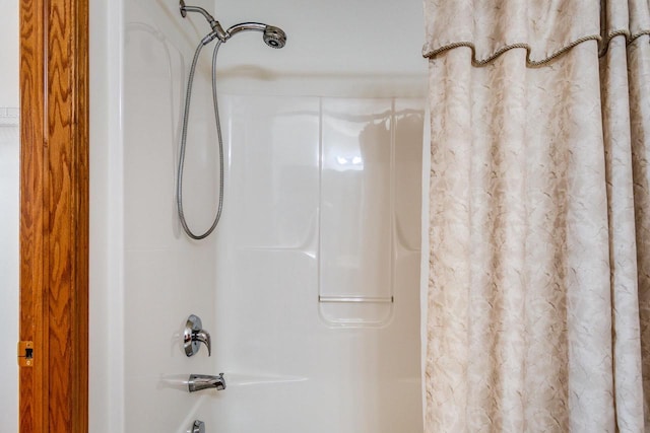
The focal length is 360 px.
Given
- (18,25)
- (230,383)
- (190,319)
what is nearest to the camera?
(18,25)

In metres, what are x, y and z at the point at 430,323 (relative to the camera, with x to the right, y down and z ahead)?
(0.25, 0.26, 0.86)

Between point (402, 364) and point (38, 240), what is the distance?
148cm

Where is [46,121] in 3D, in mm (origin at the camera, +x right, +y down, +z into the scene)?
(-519, -178, 663)

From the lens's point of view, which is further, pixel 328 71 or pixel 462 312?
pixel 328 71

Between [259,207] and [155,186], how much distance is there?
0.69 meters

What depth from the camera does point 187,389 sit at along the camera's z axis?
127 cm

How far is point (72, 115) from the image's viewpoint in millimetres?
668

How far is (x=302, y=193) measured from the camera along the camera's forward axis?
1.67 metres

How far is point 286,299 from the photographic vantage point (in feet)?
5.49

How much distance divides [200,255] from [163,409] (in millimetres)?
572

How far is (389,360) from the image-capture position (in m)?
1.66

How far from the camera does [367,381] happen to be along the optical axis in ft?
5.42

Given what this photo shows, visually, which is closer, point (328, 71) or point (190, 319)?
point (190, 319)

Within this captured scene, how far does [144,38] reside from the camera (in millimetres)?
929

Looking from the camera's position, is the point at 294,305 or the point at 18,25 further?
the point at 294,305

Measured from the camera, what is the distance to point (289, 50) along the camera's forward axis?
5.45 ft

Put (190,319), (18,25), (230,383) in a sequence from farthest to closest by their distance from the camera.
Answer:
1. (230,383)
2. (190,319)
3. (18,25)

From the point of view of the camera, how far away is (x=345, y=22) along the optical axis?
1662 mm

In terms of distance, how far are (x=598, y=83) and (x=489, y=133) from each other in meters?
0.25

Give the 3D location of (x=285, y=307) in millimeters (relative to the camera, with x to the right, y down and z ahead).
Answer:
(-184, 430, 1674)

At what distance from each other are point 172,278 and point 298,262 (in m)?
0.63

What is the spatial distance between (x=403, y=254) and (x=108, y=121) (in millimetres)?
1275
